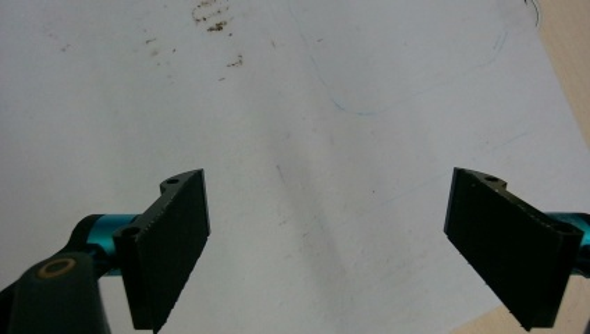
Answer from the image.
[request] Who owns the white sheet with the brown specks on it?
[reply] The photo can't tell us who owns it.
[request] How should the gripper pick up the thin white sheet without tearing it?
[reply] Pinch an edge gently
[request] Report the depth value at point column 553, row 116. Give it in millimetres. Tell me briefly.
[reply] 270 mm, roughly.
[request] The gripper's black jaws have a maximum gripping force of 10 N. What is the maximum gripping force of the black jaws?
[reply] 10 N
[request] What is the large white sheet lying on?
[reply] Table
